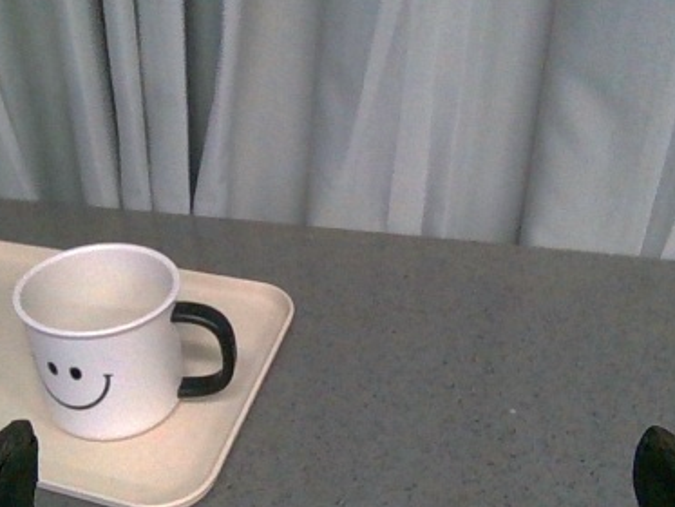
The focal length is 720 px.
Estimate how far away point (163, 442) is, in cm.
42.9
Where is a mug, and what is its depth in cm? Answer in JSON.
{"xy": [98, 306], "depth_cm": 45.4}
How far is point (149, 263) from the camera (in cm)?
43.8
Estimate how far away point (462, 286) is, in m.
0.578
